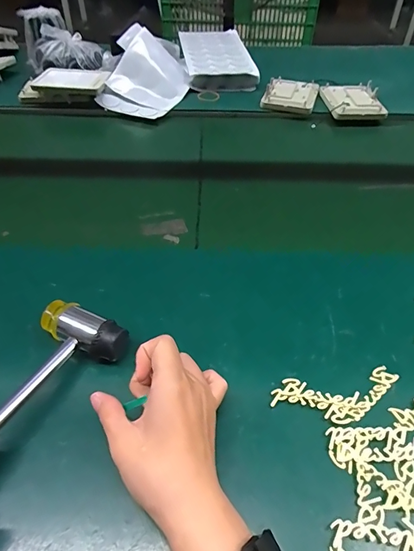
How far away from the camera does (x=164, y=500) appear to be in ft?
0.745

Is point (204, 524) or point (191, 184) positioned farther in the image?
point (191, 184)

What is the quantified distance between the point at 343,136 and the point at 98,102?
18.75 inches

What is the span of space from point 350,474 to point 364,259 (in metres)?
0.246

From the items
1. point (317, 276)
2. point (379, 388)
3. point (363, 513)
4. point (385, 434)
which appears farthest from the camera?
point (317, 276)

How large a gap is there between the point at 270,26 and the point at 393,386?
171.9cm

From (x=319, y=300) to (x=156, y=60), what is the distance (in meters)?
0.675

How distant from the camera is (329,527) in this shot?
0.264 m

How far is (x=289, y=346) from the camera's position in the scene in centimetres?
36.4

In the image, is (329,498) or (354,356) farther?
(354,356)

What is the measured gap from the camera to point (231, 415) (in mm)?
317

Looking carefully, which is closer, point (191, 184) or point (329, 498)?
point (329, 498)

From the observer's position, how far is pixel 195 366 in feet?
0.999

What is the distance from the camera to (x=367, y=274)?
1.417 ft

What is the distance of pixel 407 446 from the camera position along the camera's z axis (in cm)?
29.8

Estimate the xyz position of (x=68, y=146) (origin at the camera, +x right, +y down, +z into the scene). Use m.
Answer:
(-0.290, -0.270, 0.804)

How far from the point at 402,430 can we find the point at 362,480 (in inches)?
2.20

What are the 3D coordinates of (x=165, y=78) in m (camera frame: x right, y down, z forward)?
(-0.087, -0.411, 0.801)

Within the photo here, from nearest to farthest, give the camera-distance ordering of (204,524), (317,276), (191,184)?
(204,524) → (317,276) → (191,184)

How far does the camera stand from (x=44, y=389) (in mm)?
311

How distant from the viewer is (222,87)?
83.4 cm

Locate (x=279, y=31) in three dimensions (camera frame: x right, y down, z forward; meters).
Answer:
(0.312, -1.047, 1.645)

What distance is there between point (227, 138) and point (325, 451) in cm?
62.0
